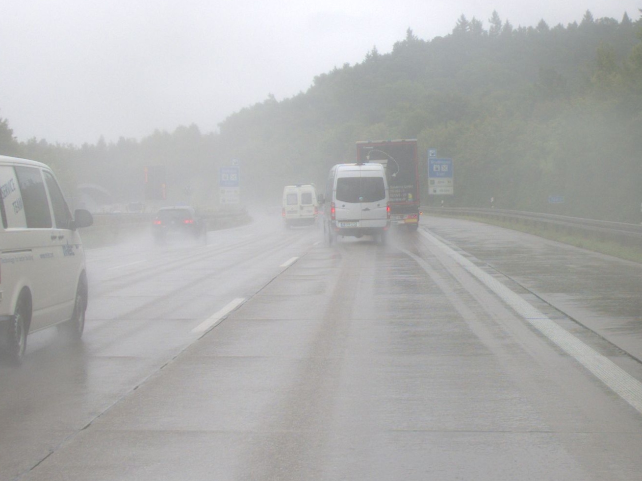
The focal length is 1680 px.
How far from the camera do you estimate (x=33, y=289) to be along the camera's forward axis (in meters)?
14.6

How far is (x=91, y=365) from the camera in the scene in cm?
1308

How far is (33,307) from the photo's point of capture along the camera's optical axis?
14.7m

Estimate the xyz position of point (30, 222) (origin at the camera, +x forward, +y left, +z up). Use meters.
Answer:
(13.17, 2.26, 0.14)

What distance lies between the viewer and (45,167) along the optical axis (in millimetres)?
16005

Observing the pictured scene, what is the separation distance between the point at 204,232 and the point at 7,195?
4618 cm

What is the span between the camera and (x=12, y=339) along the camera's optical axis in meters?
13.1

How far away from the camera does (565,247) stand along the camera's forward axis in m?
63.2

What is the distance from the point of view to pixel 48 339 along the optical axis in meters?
13.0

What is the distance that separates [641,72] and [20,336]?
55.8 meters

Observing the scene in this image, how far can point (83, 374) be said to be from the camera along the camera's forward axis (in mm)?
13184

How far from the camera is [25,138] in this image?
1311 cm

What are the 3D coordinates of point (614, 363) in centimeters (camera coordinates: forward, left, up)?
(1495, -262, -109)

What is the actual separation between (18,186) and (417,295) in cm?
5794

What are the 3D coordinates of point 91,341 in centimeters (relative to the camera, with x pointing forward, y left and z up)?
(1317, 179, -78)
